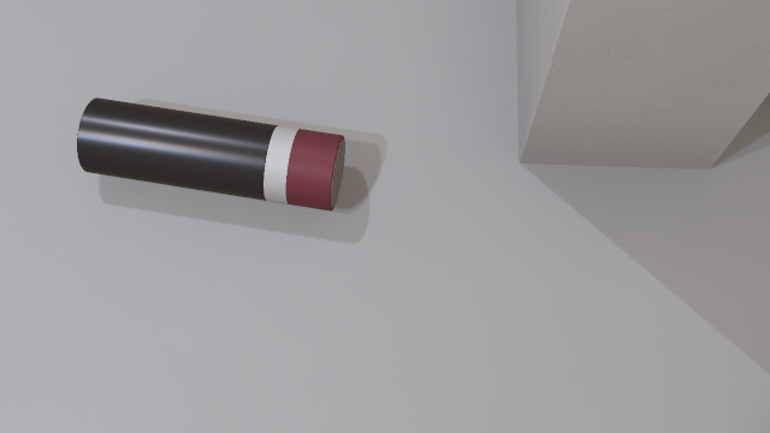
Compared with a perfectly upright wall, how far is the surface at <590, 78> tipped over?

0°

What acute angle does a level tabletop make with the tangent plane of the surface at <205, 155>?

28°

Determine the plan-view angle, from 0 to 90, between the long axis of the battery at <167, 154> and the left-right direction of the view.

10°

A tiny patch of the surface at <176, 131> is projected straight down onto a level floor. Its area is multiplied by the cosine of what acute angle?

2°

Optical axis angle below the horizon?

69°

